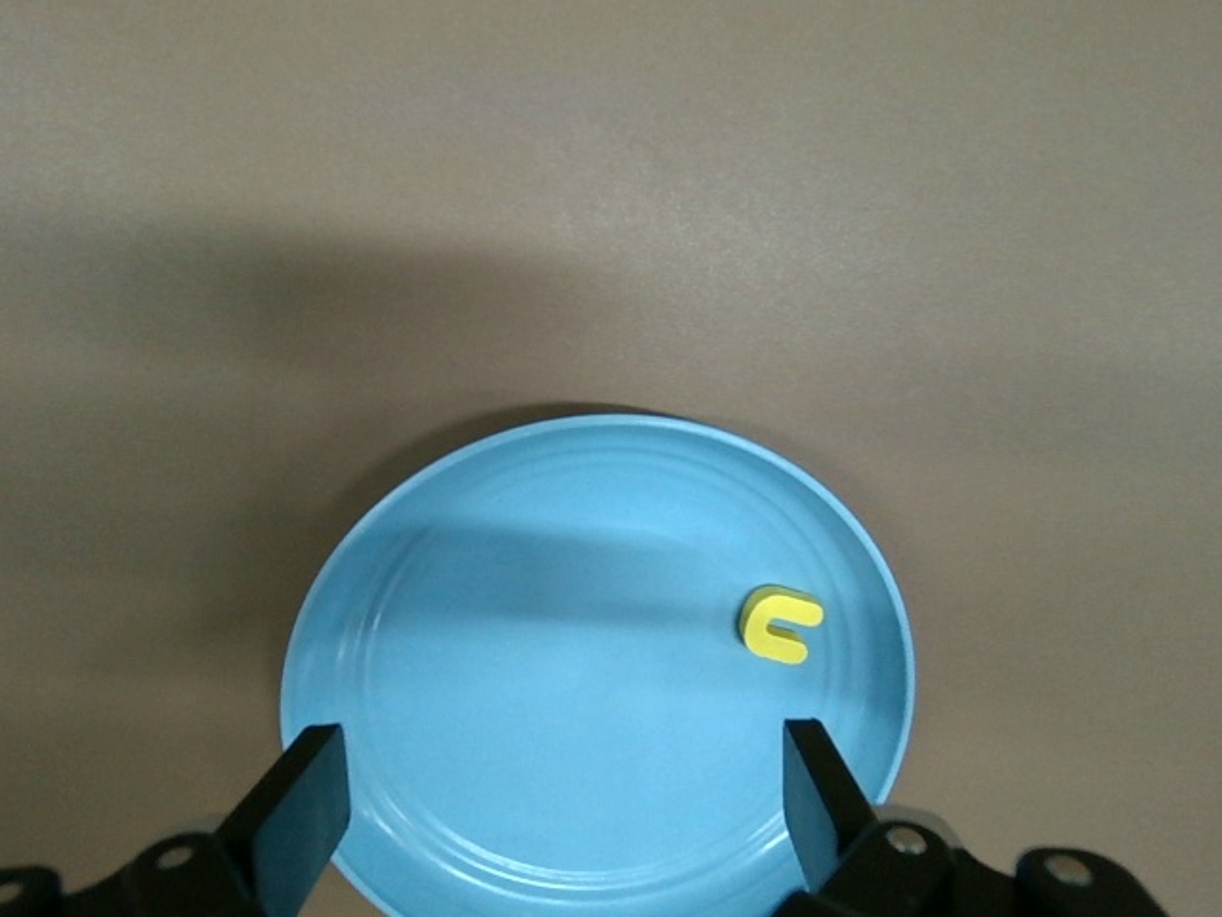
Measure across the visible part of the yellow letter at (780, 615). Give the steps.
Physical size: about 2.4 cm
Opposite edges: (767, 657), (790, 588)
Apparent size = sqrt((790 - 767)^2 + (657 - 588)^2) = 73 px
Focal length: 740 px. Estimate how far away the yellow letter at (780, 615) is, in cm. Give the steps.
Depth = focal length * physical size / apparent size = 740 * 2.4 / 73 = 24.3 cm
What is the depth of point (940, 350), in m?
0.232
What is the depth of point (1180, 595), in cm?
26.2
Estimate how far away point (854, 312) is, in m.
0.227
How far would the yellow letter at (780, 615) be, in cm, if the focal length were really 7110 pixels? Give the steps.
Depth = focal length * physical size / apparent size = 7110 * 2.4 / 73 = 233.8 cm
